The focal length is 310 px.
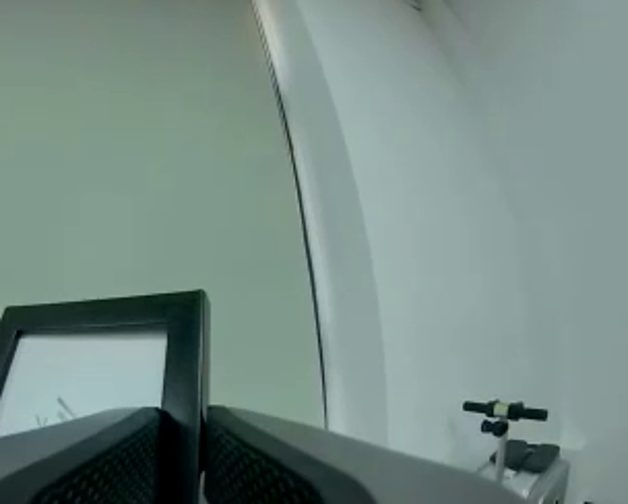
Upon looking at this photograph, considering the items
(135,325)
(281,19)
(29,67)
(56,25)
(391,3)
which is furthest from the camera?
(391,3)

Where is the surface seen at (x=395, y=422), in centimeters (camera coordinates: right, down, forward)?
(23.0, 42.2, 78.3)

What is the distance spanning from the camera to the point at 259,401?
2.522 ft

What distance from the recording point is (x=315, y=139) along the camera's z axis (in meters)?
0.980

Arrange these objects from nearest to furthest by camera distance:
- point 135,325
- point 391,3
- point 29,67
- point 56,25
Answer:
point 135,325
point 29,67
point 56,25
point 391,3

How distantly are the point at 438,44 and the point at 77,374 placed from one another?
210.7 cm

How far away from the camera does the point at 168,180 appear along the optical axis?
75.1 cm

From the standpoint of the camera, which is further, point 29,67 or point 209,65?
point 209,65

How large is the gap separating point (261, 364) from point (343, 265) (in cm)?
35.0

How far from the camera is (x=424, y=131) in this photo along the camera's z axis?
118.1 centimetres

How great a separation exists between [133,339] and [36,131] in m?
0.842

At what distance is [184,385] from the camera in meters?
0.105

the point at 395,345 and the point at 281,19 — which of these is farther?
the point at 281,19

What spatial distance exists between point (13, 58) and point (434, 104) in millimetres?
1554

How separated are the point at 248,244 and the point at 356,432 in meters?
0.601

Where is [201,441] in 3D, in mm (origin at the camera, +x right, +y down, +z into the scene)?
(-36, 70, 99)

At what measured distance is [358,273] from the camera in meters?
0.867

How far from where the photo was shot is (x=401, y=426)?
0.796 meters

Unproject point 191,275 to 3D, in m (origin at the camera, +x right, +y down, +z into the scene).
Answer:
(-0.299, 0.060, 0.732)

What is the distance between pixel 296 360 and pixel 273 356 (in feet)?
0.246

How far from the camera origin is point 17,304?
1.504ft

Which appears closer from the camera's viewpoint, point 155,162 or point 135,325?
point 135,325

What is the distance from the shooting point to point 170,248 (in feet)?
2.343
